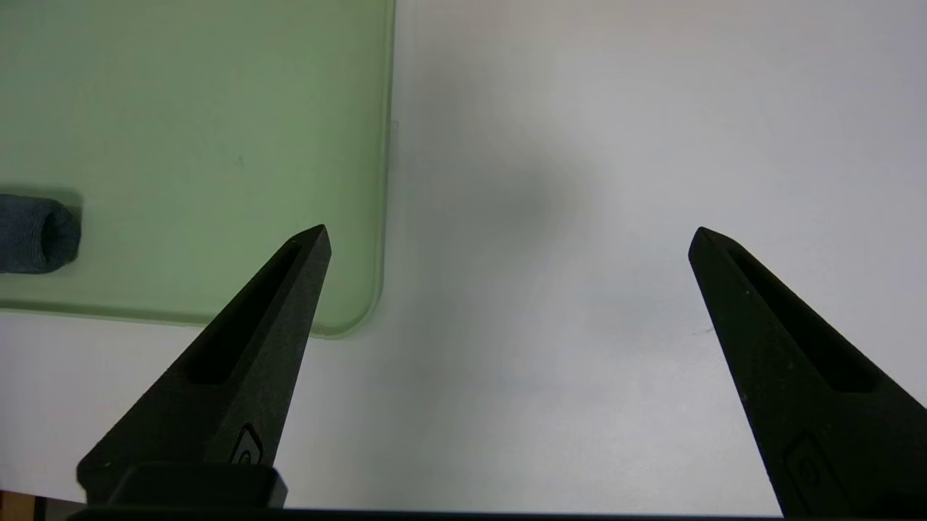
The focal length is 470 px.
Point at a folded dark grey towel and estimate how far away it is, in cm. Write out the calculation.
Pixel: (33, 234)
Edges: (40, 197), (40, 273)
Size in pixels = 273 - 197 = 76 px
Actual size ≈ 5.2 cm
Distance = focal length * actual size / size in pixels = 470 * 5.2 / 76 = 32.2 cm
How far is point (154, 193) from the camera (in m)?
0.334
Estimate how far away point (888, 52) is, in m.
0.253
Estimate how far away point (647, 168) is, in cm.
27.5
